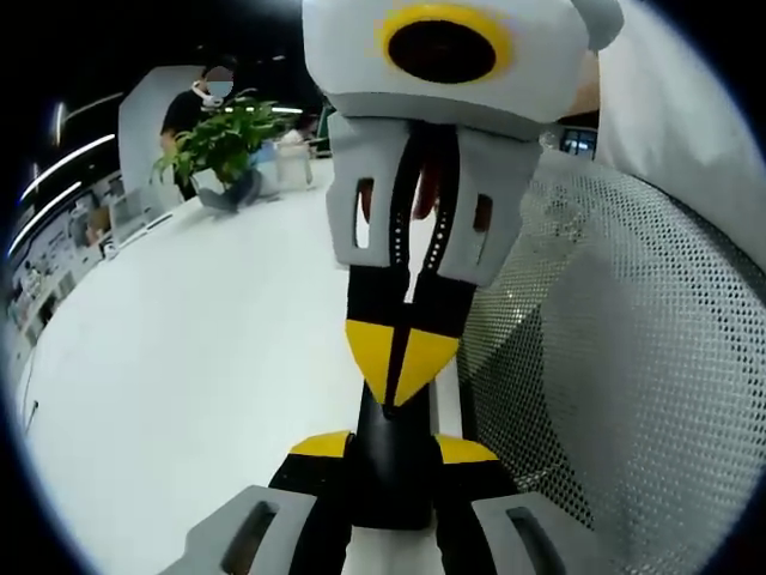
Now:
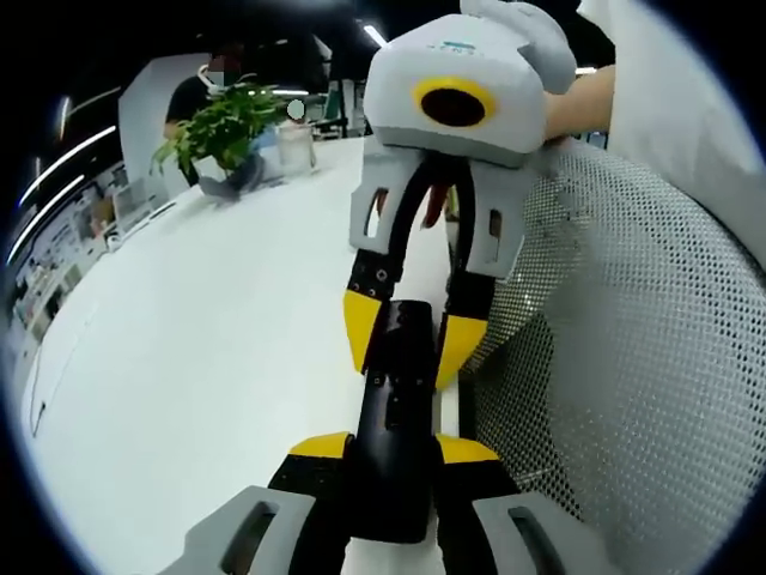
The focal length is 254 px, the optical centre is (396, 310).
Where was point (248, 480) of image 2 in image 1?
[249, 479]
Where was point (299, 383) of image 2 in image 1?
[299, 385]
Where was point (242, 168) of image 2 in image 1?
[240, 182]
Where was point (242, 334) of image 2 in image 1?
[242, 340]
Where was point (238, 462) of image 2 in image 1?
[238, 461]
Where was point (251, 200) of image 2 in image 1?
[249, 214]
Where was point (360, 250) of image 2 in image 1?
moved
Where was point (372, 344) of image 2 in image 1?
moved
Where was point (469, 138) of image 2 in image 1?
moved
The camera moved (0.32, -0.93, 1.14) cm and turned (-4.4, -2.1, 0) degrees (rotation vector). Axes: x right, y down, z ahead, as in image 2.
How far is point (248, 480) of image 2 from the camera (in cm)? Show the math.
In image 1: (249, 479)
Lens distortion: too large to triangulate
Depth by eye ≈ 10.2 cm
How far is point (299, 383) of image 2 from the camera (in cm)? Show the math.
In image 1: (299, 385)
Lens distortion: too large to triangulate
Depth by eye ≈ 15.2 cm
